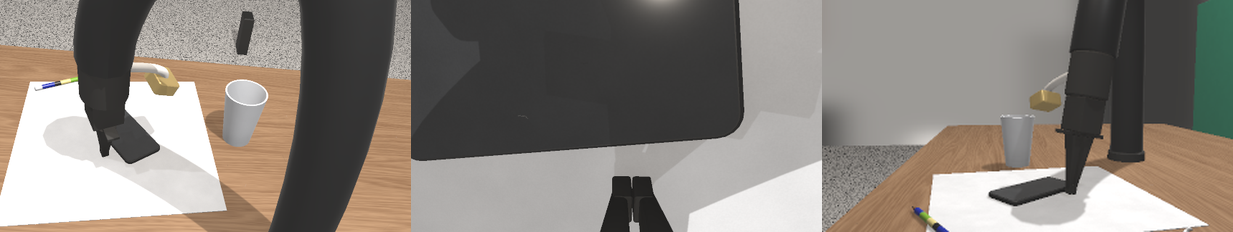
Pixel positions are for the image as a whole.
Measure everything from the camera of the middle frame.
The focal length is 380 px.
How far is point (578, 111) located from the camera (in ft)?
0.47

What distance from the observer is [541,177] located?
0.17m

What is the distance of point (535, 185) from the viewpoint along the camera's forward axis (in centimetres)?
17.0

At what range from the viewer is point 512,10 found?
13.2 cm

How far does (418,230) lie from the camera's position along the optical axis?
0.634 ft

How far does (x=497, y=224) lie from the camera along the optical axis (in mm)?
183

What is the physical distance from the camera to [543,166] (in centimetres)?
16.5

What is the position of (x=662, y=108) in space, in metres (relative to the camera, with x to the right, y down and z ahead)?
(0.017, -0.003, 0.137)

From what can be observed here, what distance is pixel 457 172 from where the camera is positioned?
0.17 m

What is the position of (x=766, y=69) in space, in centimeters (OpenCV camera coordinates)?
(5.3, -1.6, 13.4)

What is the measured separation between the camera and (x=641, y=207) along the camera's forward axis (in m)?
0.14

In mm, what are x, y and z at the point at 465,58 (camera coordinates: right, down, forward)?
(-57, -22, 142)
